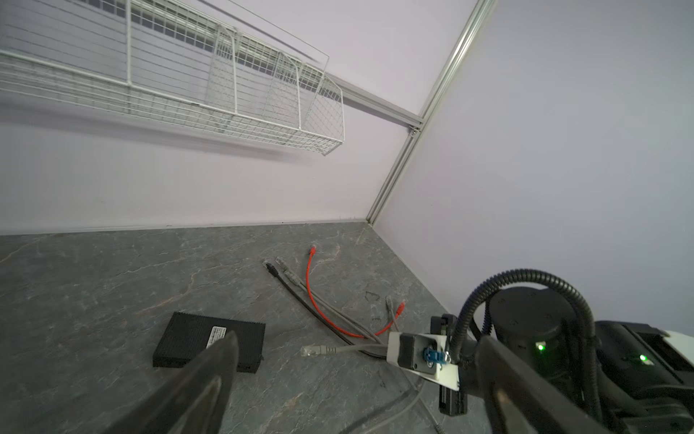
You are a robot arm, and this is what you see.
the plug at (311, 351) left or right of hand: left
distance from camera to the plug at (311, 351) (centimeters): 44.9
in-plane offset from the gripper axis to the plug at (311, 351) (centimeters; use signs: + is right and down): [-6.9, 32.5]
